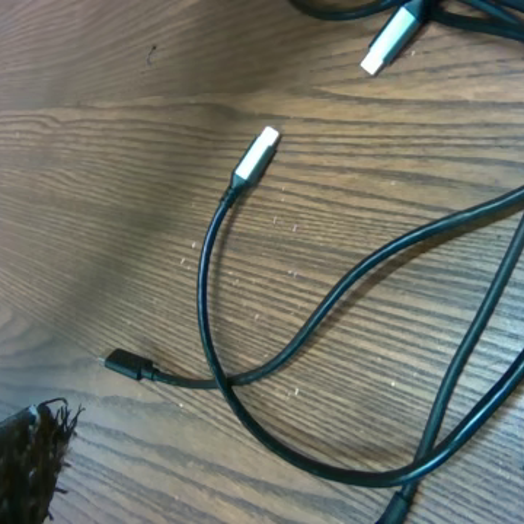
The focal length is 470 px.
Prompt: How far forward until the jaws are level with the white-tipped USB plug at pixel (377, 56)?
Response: 0.147m

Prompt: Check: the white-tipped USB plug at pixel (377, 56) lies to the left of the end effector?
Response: no

